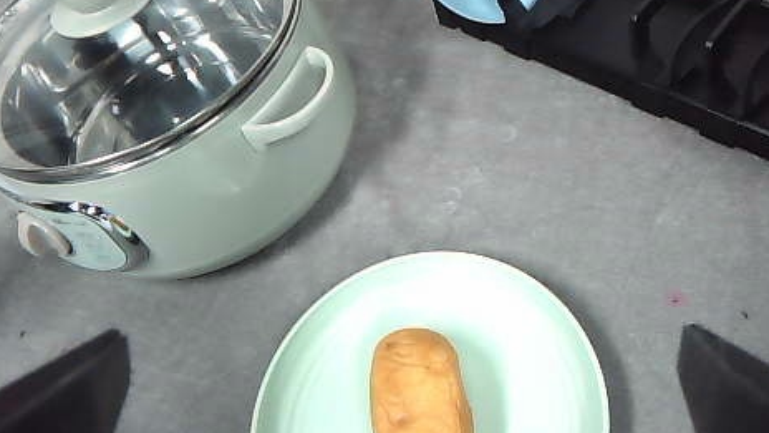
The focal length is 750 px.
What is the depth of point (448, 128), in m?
0.565
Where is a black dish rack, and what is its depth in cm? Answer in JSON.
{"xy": [718, 58], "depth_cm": 46.7}
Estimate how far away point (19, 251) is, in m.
0.600
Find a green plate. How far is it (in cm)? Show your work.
Location: (534, 385)
Edges: (254, 412), (607, 412)
Size in the image = 607 - 254 = 353 px
Physical size ~ 19.8 cm
Depth = focal length * physical size / size in the image = 750 * 19.8 / 353 = 42.1 cm
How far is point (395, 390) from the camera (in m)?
0.392
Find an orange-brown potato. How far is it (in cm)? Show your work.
Location: (420, 410)
Edges: (373, 421), (468, 404)
Size in the image = sqrt((468 - 373)**2 + (421 - 404)**2) = 97 px
Physical size ~ 5.0 cm
Depth = focal length * physical size / size in the image = 750 * 5.0 / 97 = 38.7 cm
